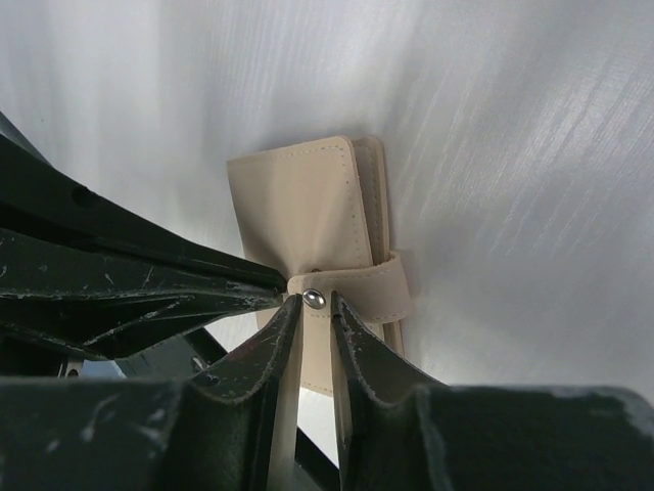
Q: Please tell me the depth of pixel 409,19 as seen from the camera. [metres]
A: 0.123 m
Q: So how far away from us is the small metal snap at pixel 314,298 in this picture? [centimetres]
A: 15.5 cm
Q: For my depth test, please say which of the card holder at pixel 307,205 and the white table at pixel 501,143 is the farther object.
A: the card holder
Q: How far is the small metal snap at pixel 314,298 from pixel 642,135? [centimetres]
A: 11.1 cm
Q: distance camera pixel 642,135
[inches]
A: 3.7 in
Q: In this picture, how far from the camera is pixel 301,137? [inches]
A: 6.5 in
